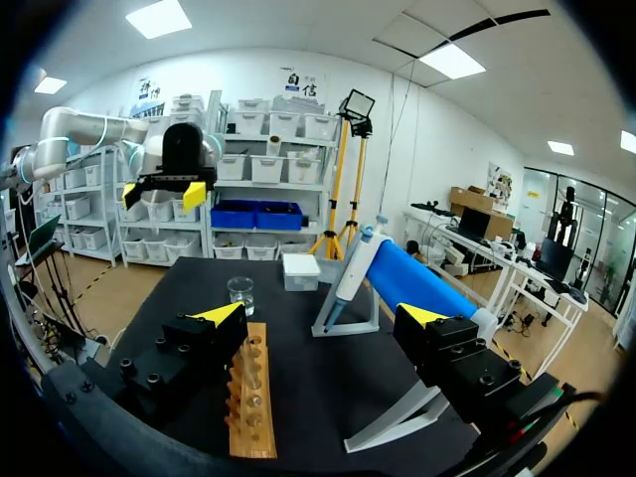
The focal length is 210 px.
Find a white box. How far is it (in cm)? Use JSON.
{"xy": [301, 268], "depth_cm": 62.1}
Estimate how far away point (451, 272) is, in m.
2.462
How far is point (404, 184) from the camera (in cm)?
266.3
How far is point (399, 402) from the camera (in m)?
0.157
